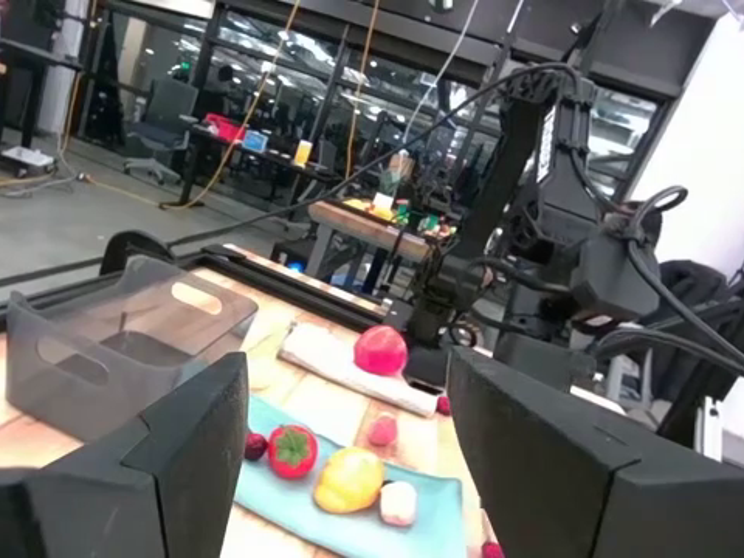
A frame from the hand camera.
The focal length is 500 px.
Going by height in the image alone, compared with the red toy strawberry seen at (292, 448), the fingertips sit higher.
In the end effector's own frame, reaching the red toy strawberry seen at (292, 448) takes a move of 2 cm left, 19 cm down and 21 cm forward.
